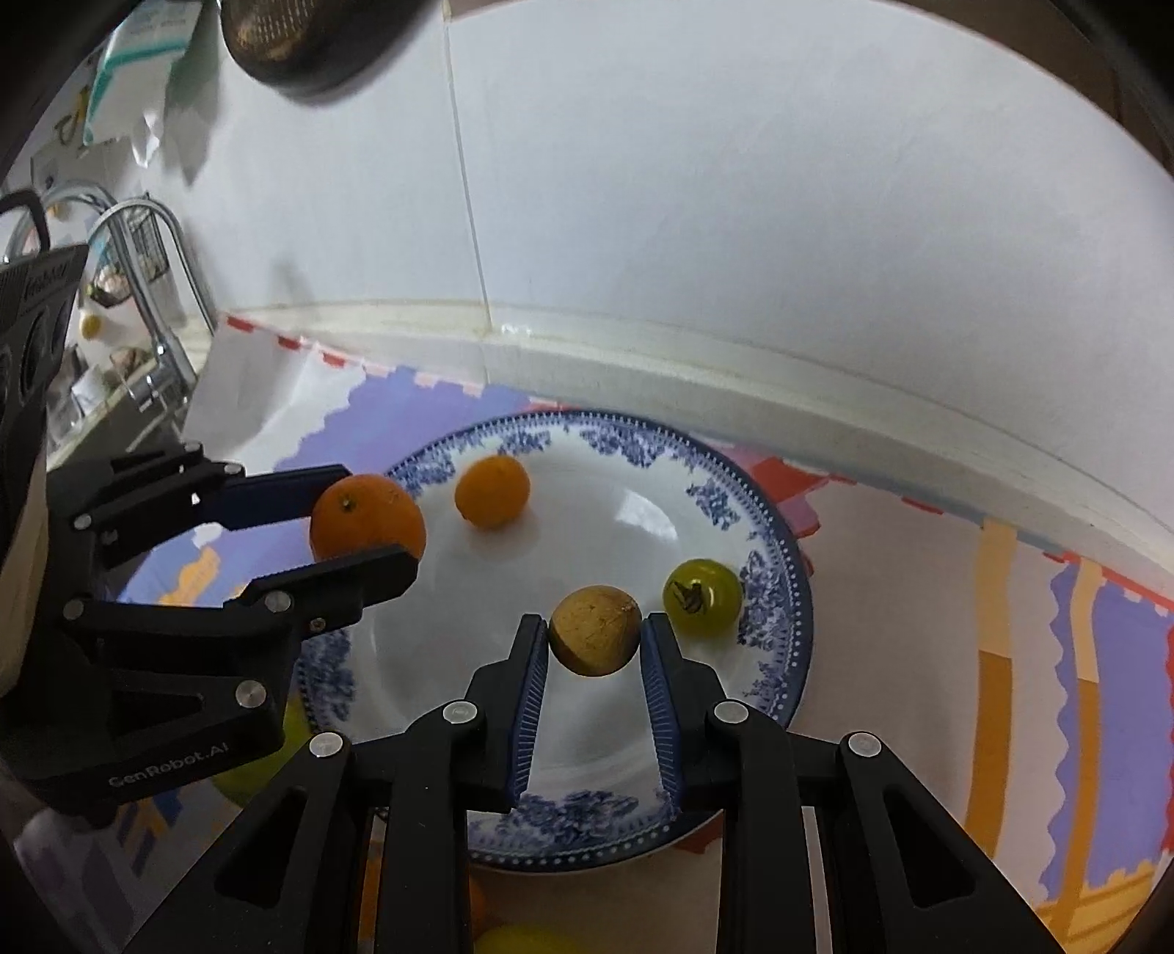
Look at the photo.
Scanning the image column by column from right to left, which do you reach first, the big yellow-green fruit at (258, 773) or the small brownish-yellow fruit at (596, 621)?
the small brownish-yellow fruit
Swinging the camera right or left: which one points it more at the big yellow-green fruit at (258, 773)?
left
